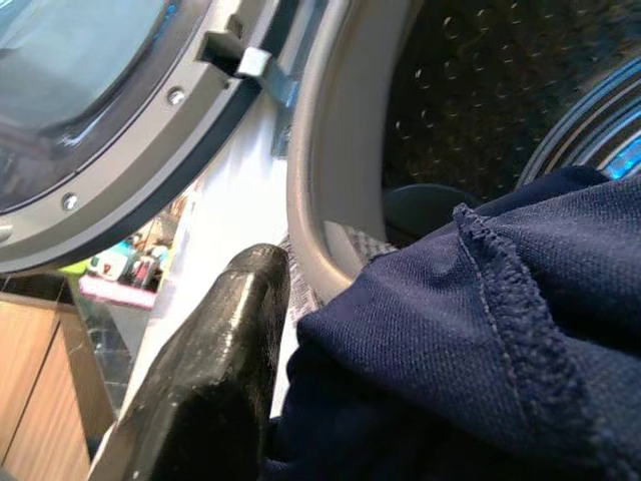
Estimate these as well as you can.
**Question:** closest to cam between the spot at (575, 282) and the spot at (201, 114)?
**Answer:** the spot at (575, 282)

**Question:** Please report how much more distance separates the camera from the spot at (240, 96) than from the navy garment at (461, 351). A rough figure will do.
**Answer:** approx. 7 in

**Question:** Estimate how far from the lens the spot at (447, 24) is. A rough figure will do.
**Answer:** approx. 15 in

**Question:** Guess how far the spot at (81, 342) is from the lens. A rough figure will do.
**Answer:** approx. 25 in

**Question:** Find the distance between the navy garment at (461, 351) and the spot at (141, 26). A rough figure will do.
**Answer:** approx. 10 in

**Question:** Compute the norm of the vector from the spot at (240, 96) to the spot at (575, 282). A rough figure will do.
**Answer:** approx. 8 in

**Question:** Which is further into the scene, the spot at (141, 26) or the spot at (370, 406)?
**Answer:** the spot at (141, 26)

**Question:** Could you tell me how far apart the spot at (370, 406) and the spot at (447, 24) really are? A rough figure will do.
**Answer:** approx. 15 in

